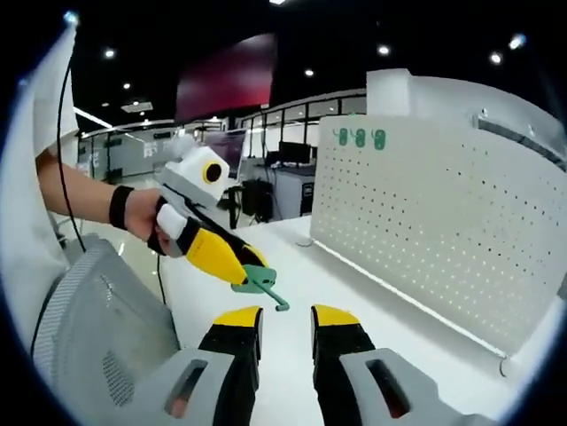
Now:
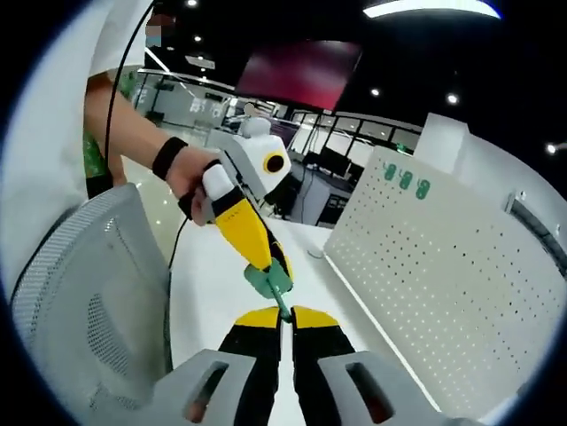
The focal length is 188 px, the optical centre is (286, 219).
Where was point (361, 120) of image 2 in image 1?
[305, 104]
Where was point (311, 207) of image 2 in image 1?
[286, 201]
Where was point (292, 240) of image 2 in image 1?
[279, 239]
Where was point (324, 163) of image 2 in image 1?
[287, 157]
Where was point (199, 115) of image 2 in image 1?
[155, 158]
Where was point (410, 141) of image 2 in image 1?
[359, 105]
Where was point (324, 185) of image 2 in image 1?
[293, 178]
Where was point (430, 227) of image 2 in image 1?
[401, 172]
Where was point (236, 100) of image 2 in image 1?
[184, 130]
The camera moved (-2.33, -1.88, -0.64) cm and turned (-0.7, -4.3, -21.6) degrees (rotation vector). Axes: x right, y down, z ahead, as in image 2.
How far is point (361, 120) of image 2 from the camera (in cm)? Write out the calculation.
Match in image 1: (305, 104)
Lens distortion: too large to triangulate
Depth by eye ≈ 413.7 cm
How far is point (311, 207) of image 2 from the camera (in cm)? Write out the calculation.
Match in image 1: (286, 201)
Lens distortion: small
Without the rotation = (286, 201) rotated by (0.7, 4.3, 21.6) degrees = (307, 203)
Shift in x = 307 − 311 = -4 px, too small to triangulate
Depth by eye ≈ 251.3 cm
